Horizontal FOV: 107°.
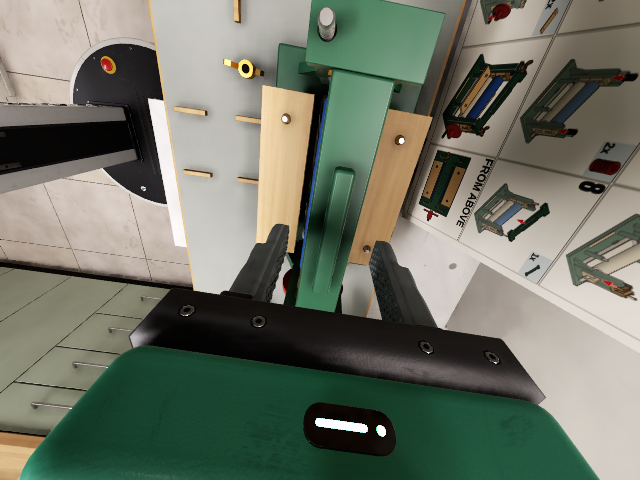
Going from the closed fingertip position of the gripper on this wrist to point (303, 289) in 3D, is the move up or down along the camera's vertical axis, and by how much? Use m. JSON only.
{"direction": "down", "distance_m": 0.039}

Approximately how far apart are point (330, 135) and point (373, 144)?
1.06 inches

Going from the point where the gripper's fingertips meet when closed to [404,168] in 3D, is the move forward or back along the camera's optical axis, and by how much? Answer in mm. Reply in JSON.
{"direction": "forward", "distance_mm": 90}

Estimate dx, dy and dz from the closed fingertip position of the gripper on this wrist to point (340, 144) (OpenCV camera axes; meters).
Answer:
(0.005, -0.063, -0.017)

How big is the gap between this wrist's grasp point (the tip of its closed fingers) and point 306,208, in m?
0.176

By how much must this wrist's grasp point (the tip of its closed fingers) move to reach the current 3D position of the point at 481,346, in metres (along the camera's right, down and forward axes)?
(0.044, 0.030, -0.089)

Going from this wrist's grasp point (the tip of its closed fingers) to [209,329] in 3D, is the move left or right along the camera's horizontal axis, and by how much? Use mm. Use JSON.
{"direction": "left", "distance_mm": 37}

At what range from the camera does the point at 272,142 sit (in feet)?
0.813

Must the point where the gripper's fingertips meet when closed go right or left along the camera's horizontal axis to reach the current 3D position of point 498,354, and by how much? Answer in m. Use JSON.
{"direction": "right", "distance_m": 0.048}

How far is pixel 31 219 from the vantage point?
1396 millimetres

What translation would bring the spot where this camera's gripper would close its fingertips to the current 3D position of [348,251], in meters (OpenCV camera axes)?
(0.015, 0.005, 0.019)

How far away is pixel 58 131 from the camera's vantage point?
0.638m

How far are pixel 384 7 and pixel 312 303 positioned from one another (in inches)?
7.80

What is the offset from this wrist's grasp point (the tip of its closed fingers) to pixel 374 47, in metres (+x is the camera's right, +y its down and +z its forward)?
(0.021, -0.104, -0.041)

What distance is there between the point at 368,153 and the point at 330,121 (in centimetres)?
3.0

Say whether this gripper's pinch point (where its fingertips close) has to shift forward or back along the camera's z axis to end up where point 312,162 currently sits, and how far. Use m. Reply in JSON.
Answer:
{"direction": "forward", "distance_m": 0.155}

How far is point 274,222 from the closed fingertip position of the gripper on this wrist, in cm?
14.4

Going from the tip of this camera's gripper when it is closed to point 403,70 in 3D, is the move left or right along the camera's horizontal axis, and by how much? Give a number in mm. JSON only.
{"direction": "right", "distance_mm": 38}

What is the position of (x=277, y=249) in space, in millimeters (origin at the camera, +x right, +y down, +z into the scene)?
(-23, 5, 130)

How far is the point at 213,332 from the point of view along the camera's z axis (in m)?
0.064
